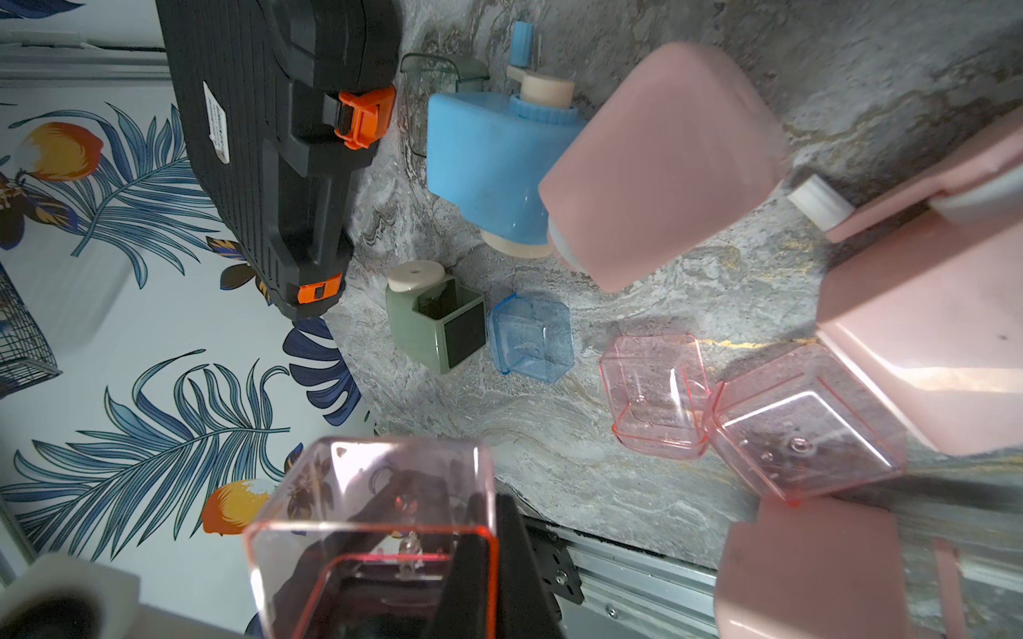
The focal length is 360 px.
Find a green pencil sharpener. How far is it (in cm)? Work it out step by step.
Location: (417, 302)
Opposite edges: (388, 285), (479, 348)
Span in pixels = √((479 − 388)² + (348 − 285)²) = 111 px
Physical span ≈ 9.0 cm
Depth = focal length × physical span / span in pixels = 360 × 9.0 / 111 = 29.2 cm
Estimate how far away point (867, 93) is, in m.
0.13
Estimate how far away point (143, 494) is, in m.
0.48
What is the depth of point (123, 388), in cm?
49.0
